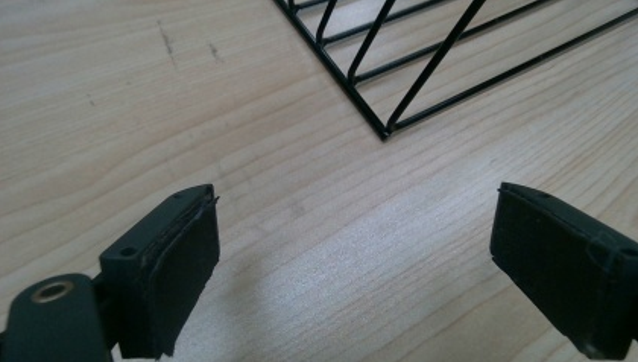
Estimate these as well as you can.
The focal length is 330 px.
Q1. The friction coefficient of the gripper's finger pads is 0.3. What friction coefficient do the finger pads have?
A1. The finger pads have a friction coefficient of 0.3.

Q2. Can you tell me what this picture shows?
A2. Two dark gripper fingers are held open above a light wood-grain surface, with part of a black wire rack at the top.

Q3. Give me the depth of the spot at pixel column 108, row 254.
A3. 6.1 centimetres.

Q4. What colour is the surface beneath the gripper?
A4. The surface is a pale beige-brown.

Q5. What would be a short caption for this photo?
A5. Open gripper near a wire rack

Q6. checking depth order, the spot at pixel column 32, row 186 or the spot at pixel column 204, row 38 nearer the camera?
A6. The spot at pixel column 32, row 186.

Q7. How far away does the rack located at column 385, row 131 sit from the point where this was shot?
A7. 14.6 centimetres.

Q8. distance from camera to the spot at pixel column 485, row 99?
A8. 15.8 centimetres.

